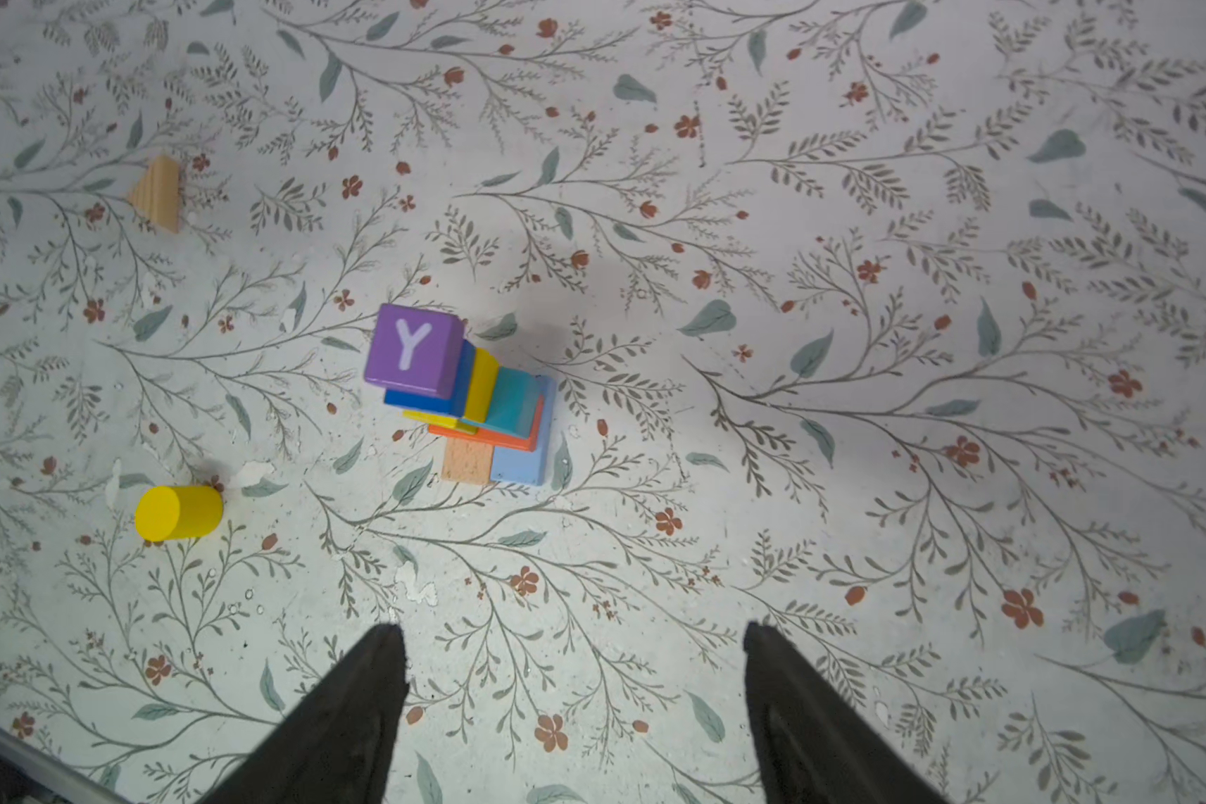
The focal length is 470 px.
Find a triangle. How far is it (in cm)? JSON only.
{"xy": [154, 196], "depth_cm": 33.8}
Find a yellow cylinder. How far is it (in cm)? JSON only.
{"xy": [178, 510], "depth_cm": 27.3}
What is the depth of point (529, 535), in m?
0.28
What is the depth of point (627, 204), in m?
0.31
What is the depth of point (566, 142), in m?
0.32
